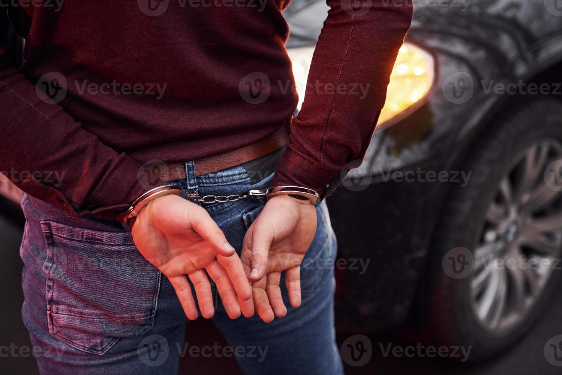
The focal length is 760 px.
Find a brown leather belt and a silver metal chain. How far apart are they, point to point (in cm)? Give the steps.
Brown leather belt: pixel (228, 156), depth ≈ 105.3 cm
Silver metal chain: pixel (224, 197), depth ≈ 104.8 cm
Gap in the image plane ≈ 5.7 cm
Depth gap = 105.3 − 104.8 = 0.5 cm
Distance = √(gap in the image plane² + depth gap²) = √(5.7² + 0.5²) = 5.7 cm
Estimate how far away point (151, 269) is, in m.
1.037
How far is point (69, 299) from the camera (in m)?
1.036
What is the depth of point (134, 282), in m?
1.035
